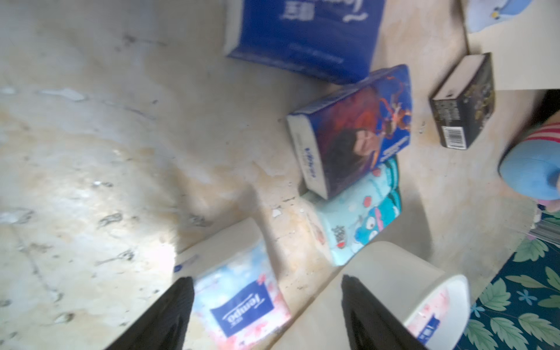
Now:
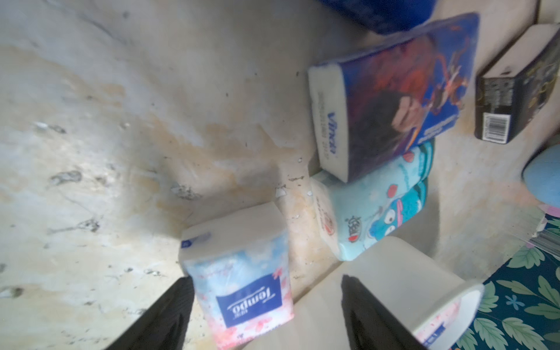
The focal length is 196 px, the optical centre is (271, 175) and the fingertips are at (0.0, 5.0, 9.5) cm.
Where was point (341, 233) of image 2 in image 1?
[330, 241]
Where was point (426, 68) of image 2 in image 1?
[373, 108]
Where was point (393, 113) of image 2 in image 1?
[353, 143]
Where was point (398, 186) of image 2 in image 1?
[372, 197]
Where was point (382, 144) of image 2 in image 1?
[349, 167]
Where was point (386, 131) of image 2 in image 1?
[350, 157]
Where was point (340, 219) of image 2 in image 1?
[327, 229]
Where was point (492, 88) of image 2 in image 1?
[442, 107]
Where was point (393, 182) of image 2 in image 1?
[367, 194]
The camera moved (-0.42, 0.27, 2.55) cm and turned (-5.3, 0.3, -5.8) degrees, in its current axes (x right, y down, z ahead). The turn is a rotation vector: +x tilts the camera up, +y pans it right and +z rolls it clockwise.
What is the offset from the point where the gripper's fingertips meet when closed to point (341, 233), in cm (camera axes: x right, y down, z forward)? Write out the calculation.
In image 1: (330, 241)
Lens distortion: small
With the camera's turn undone = (330, 241) rotated by (5.3, -0.3, 5.8) degrees = (321, 227)
Disparity in x = 321 - 341 = -20 px
Pixels from centre = 321 - 271 = 50 px
Depth = (focal length * move right - pixels from centre * move ahead) / disparity = (196 * (-0.42) - 50 * 2.55) / (-20) = (-82.32 - 127.5) / (-20) = -209.82 / (-20) = 10.5 cm
Right of the camera: about 3.7 cm
Down from the camera: about 2.9 cm
Offset = (right, down, depth) - fingertips = (3.7, 2.9, 10.5) - (0.0, 5.0, 9.5) = (3.7, -2.1, 1.0) cm
Between the fingers? no
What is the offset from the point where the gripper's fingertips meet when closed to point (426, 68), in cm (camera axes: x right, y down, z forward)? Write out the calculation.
In image 1: (373, 108)
Lens distortion: small
With the camera's turn undone = (373, 108) rotated by (5.3, -0.3, 5.8) degrees = (383, 98)
Disparity in x = 383 - 426 = -43 px
Pixels from centre = 383 - 271 = 112 px
Depth = (focal length * move right - pixels from centre * move ahead) / disparity = (196 * (-0.42) - 112 * 2.55) / (-43) = (-82.32 - 285.6) / (-43) = -367.92 / (-43) = 8.6 cm
Right of the camera: about 6.8 cm
Down from the camera: about -4.4 cm
Offset = (right, down, depth) - fingertips = (6.8, -4.4, 8.6) - (0.0, 5.0, 9.5) = (6.8, -9.4, -0.9) cm
Between the fingers? no
